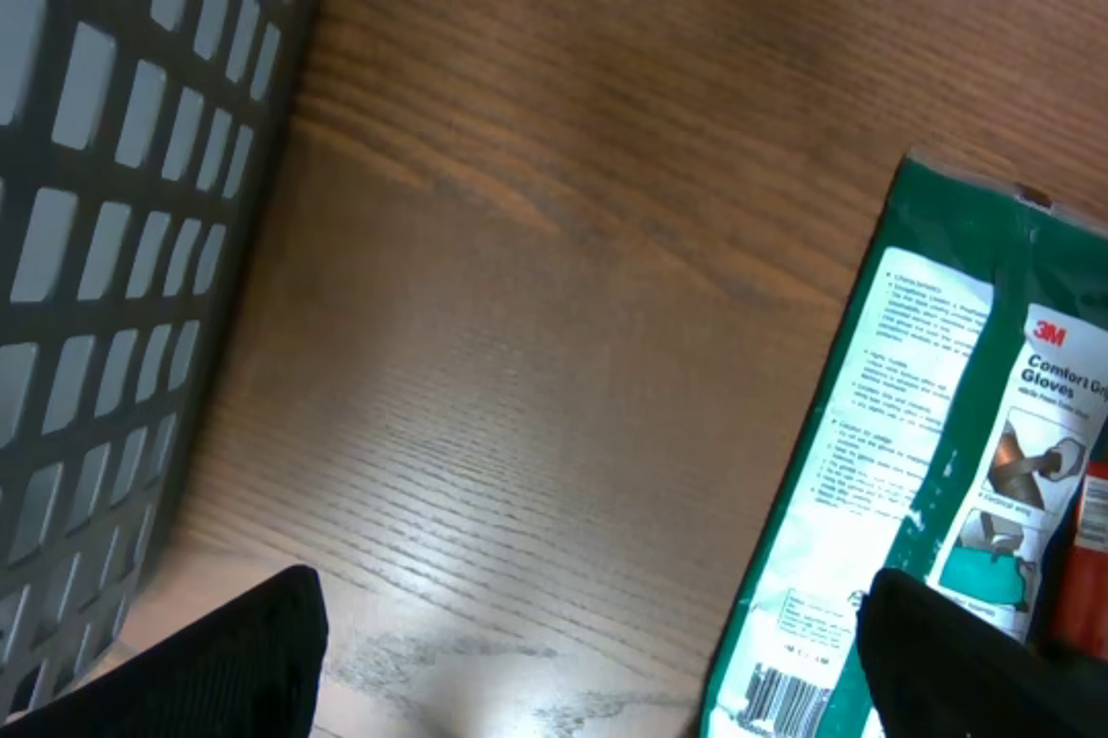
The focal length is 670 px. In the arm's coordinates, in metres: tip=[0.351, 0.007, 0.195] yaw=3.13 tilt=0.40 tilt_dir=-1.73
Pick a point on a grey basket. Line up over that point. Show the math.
Grey basket: at (105, 101)
Spot straight below the gripper: (557, 415)
Error right in the image: about -0.107 m
Error up in the image: about 0.091 m
Image right, in the arm's axes = (cos(yaw), sin(yaw)) = (cos(3.13), sin(3.13)) = (-1.000, 0.012)
Image up, in the arm's axes = (-sin(yaw), cos(yaw)) = (-0.012, -1.000)
Move = error right * image right + error up * image up = -0.107 * (-1.000, 0.012) + 0.091 * (-0.012, -1.000) = (0.106, -0.092) m
Goal = tip + move = (0.351, 0.007) + (0.106, -0.092) = (0.457, -0.085) m
Length of the move = sqrt(0.106^2 + (-0.092)^2) = 0.140 m
Lined up already (within 0.02 m)? 0.140 >= 0.02, so no
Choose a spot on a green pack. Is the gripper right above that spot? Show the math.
Green pack: at (985, 351)
Spot straight below the gripper: (557, 415)
Error right in the image: about 0.187 m
Error up in the image: about 0.031 m
Image right, in the arm's axes = (cos(yaw), sin(yaw)) = (cos(3.13), sin(3.13)) = (-1.000, 0.012)
Image up, in the arm's axes = (-sin(yaw), cos(yaw)) = (-0.012, -1.000)
Move = error right * image right + error up * image up = 0.187 * (-1.000, 0.012) + 0.031 * (-0.012, -1.000) = (-0.187, -0.029) m
Goal = tip + move = (0.351, 0.007) + (-0.187, -0.029) = (0.164, -0.022) m
Length of the move = sqrt((-0.187)^2 + (-0.029)^2) = 0.189 m
Lined up (within 0.02 m)? 0.189 >= 0.02, so no
